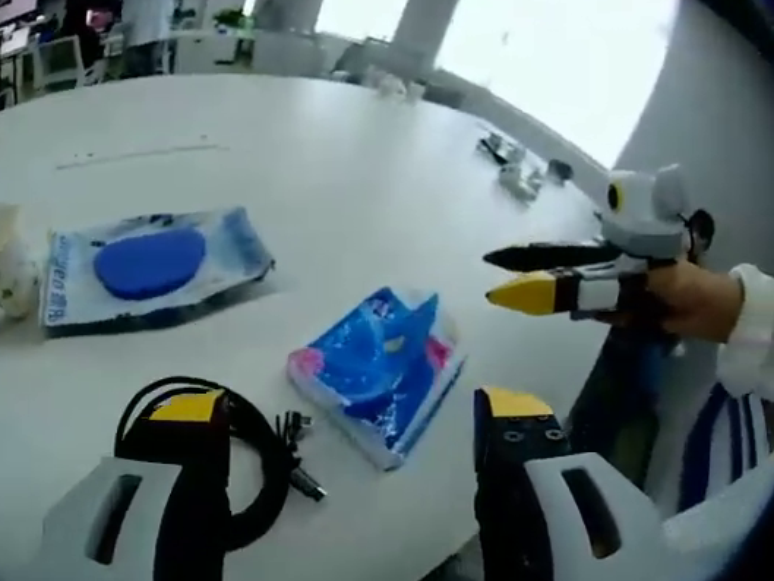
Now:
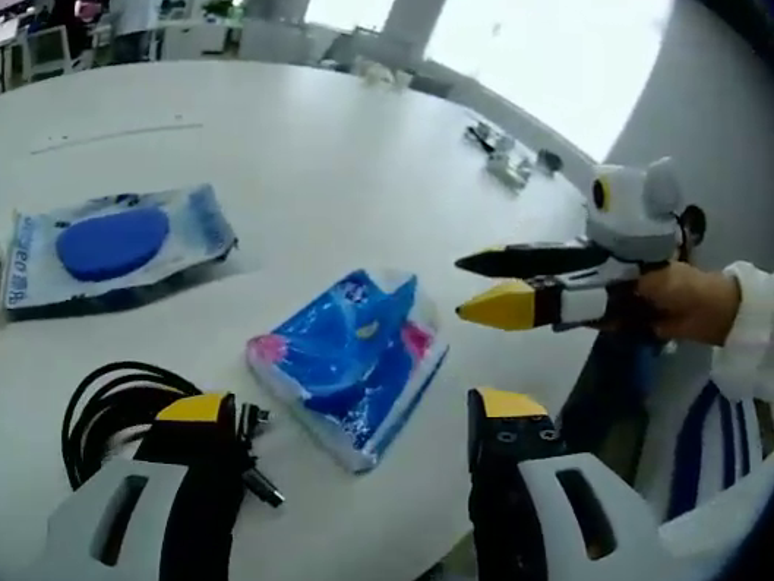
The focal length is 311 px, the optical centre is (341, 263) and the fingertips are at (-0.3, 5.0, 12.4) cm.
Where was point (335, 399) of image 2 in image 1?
[366, 405]
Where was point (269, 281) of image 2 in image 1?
[305, 300]
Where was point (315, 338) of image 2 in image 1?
[348, 352]
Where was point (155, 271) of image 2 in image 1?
[197, 291]
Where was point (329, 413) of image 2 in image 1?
[365, 418]
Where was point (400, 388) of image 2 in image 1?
[423, 395]
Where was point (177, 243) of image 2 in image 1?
[215, 264]
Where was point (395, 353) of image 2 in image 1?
[419, 364]
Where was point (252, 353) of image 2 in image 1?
[292, 366]
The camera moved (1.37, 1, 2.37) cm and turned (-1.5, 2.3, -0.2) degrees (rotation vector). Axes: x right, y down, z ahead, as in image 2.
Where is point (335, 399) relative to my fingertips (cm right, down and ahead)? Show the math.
Same point in image 1: (366, 405)
Lens distortion: too large to triangulate
Depth ≈ 16.3 cm
Right of the camera ≈ -0.4 cm
Down from the camera ≈ 7.6 cm
From the fingertips = (right, down, depth) − fingertips = (-0.4, 7.6, 16.3) − (-0.3, 5.0, 12.4) = (-0.1, 2.6, 3.9) cm
Between the fingers? no
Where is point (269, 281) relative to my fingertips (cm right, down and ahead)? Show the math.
Same point in image 1: (305, 300)
Lens distortion: small
Without the rotation = (305, 300) rotated by (1.5, -2.3, 0.2) degrees = (292, 292)
Disparity in x = 292 − 269 = 23 px
Pixels from centre = 292 − 341 = -49 px
Depth = (focal length × move right − pixels from centre × move ahead) / disparity = (311 × 1.37 − (-49) × 2.37) / 23 = (426.07 − (-116.13)) / 23 = 542.2 / 23 = 23.6 cm
Right of the camera = (x − centre x) × depth / focal length = (269 − 341) × 23.6 / 311 = -5.5 cm
Down from the camera = (y − centre y) × depth / focal length = (281 − 263) × 23.6 / 311 = 1.4 cm
From the fingertips = (right, down, depth) − fingertips = (-5.5, 1.4, 23.6) − (-0.3, 5.0, 12.4) = (-5.2, -3.6, 11.2) cm
Between the fingers? no
